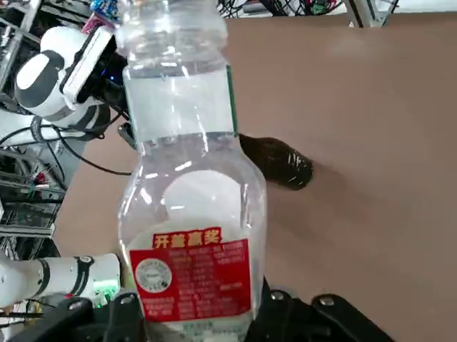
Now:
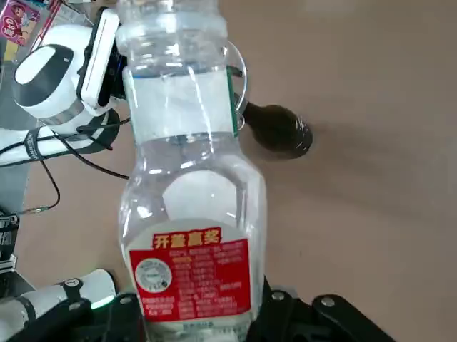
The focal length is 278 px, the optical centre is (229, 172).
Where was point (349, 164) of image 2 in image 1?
[343, 206]
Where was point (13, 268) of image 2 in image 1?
[50, 236]
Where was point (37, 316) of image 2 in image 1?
[50, 279]
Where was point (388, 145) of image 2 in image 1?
[383, 195]
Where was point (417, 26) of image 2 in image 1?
[434, 83]
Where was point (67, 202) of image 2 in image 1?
[102, 189]
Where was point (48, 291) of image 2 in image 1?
[63, 261]
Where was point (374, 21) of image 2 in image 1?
[394, 72]
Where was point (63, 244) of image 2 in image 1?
[91, 224]
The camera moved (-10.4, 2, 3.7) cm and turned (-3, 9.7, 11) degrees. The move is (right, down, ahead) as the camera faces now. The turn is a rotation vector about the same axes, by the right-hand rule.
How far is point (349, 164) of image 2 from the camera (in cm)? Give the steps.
Same point in image 1: (343, 206)
Lens distortion: small
Corrected for the turn = (343, 206) rotated by (3, -9.7, -11) degrees = (294, 173)
Parallax in x = 294 − 349 = -55 px
Pixels from centre = 294 − 229 = 65 px
Depth = (focal length × move right − pixels from centre × move ahead) ÷ parallax = (278 × (-10.4) − 65 × 3.7) ÷ (-55) = (-2891.2 − 240.5) ÷ (-55) = -3131.7 ÷ (-55) = 56.9 cm
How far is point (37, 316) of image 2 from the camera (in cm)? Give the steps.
Same point in image 1: (50, 279)
Lens distortion: small
Corrected for the turn = (50, 279) rotated by (3, -9.7, -11) degrees = (7, 315)
Parallax in x = 7 − 37 = -30 px
Pixels from centre = 7 − 229 = -222 px
Depth = (focal length × move right − pixels from centre × move ahead) ÷ parallax = (278 × (-10.4) − (-222) × 3.7) ÷ (-30) = (-2891.2 − (-821.4)) ÷ (-30) = -2069.8 ÷ (-30) = 69.0 cm
